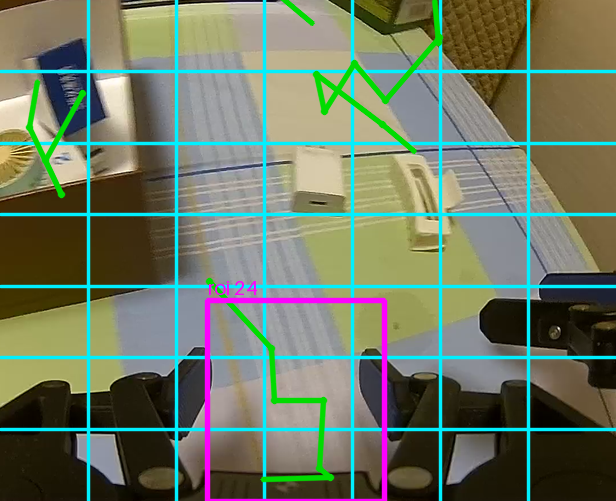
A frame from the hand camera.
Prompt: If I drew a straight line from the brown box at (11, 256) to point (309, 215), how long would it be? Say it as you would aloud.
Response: Two hundred twenty-six millimetres.

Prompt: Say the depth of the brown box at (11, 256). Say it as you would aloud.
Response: One hundred ninety-one millimetres.

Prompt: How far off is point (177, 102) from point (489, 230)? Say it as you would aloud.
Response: Three hundred twenty-four millimetres.

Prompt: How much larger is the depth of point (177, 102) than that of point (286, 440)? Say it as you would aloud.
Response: One hundred thirty-eight millimetres.

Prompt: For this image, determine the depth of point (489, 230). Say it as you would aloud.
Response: Three hundred eighty millimetres.

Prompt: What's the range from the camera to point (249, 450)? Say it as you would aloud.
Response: Two hundred thirty-six millimetres.

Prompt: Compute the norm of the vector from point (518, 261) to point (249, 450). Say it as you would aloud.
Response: Two hundred ninety millimetres.

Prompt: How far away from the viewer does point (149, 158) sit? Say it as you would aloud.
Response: Three hundred thirty-nine millimetres.

